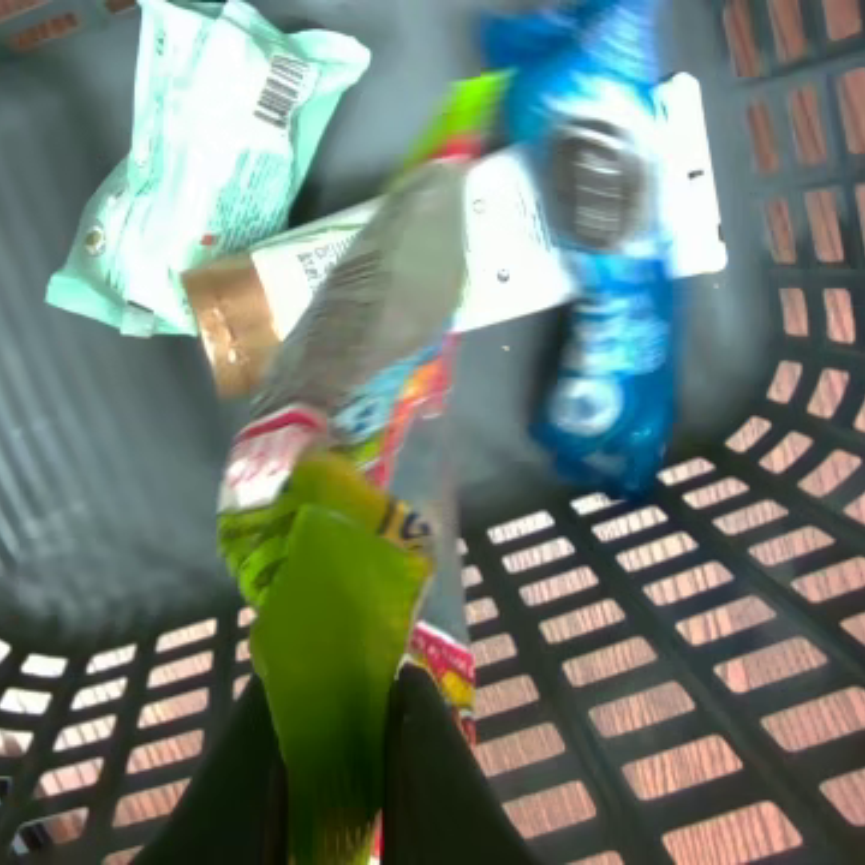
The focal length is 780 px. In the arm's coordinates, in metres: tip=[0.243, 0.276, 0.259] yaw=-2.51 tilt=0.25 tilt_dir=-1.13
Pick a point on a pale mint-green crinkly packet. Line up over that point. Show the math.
Pale mint-green crinkly packet: pixel (243, 82)
Going straight down, the gripper lands at: (321, 711)
Gap right in the picture ≈ -0.019 m
Gap up in the picture ≈ 0.114 m
Picture right, in the arm's axes = (cos(yaw), sin(yaw)) = (cos(-2.51), sin(-2.51)) = (-0.807, -0.590)
Picture up, in the arm's axes = (-sin(yaw), cos(yaw)) = (0.590, -0.807)
Move = gap right × picture right + gap up × picture up = -0.019 × (-0.807, -0.590) + 0.114 × (0.590, -0.807) = (0.083, -0.081) m
Goal = tip + move = (0.243, 0.276) + (0.083, -0.081) = (0.326, 0.195) m
Length of the move = √(0.083² + (-0.081)²) = 0.116 m
Lined up before the move (within 0.02 m)? 0.116 ≥ 0.02, so no
